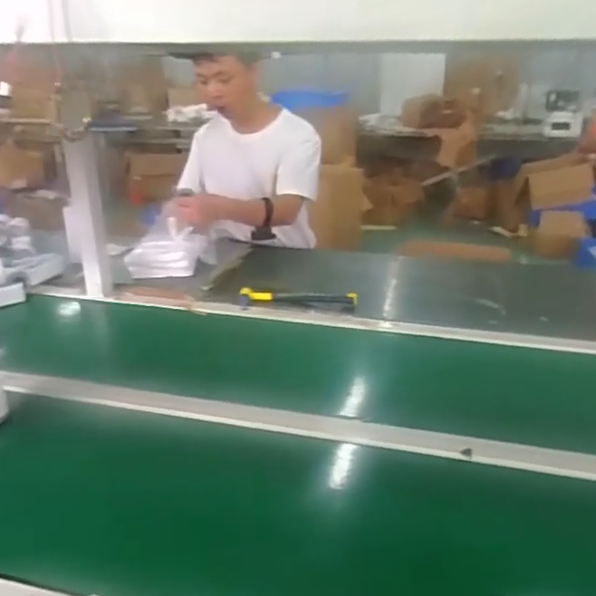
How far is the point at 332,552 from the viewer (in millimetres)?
890

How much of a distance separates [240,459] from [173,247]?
1.953 ft

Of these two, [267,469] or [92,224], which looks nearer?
[267,469]

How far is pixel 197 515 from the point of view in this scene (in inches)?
35.39

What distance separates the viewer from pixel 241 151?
1.705 m

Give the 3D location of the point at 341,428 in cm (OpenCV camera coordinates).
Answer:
(6.8, 20.7, 90.6)

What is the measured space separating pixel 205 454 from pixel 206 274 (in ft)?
1.757

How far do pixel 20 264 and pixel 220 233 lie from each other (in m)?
0.654

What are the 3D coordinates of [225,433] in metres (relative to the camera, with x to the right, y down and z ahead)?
(-0.116, 0.218, 0.923)

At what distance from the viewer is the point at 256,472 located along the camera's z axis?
0.911 meters

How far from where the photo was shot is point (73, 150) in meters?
1.097

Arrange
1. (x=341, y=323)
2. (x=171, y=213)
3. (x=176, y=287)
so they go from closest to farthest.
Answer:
(x=341, y=323), (x=176, y=287), (x=171, y=213)

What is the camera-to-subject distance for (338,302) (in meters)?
1.173

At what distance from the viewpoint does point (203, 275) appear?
1.344m

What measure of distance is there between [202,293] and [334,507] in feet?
1.766

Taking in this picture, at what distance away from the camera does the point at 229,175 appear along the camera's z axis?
1.739 metres

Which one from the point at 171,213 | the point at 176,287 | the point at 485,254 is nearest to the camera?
the point at 176,287

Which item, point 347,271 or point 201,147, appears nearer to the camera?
point 347,271

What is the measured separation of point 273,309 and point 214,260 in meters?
0.324

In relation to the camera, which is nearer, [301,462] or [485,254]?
[301,462]

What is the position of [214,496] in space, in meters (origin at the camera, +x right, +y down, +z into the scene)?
(-0.132, 0.313, 0.903)

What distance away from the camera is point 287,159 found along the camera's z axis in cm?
167.1

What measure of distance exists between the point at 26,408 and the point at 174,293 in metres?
0.430
